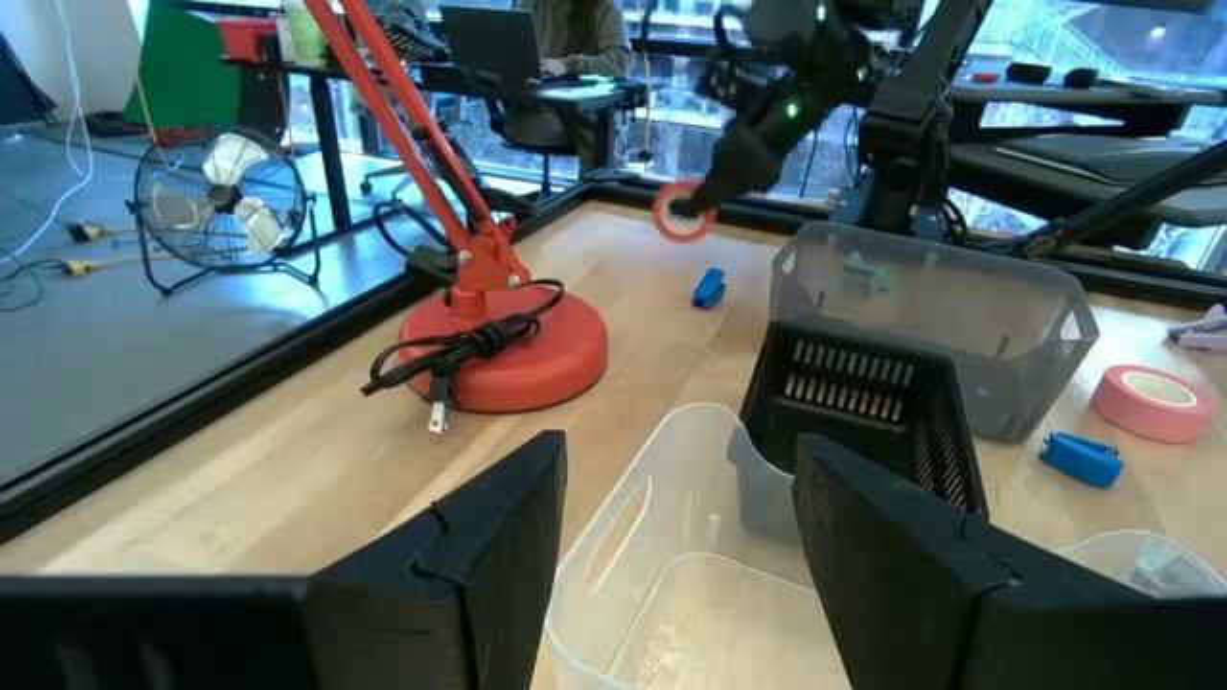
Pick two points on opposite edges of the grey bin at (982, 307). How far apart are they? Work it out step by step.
Physical span ≈ 21.3 cm
Edge pixels: (801, 228), (1068, 380)
Apparent span = sqrt((1068 - 801)^2 + (380 - 228)^2) = 307 px
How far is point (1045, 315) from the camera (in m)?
0.46
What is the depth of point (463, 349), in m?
0.38
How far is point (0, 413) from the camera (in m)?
1.71
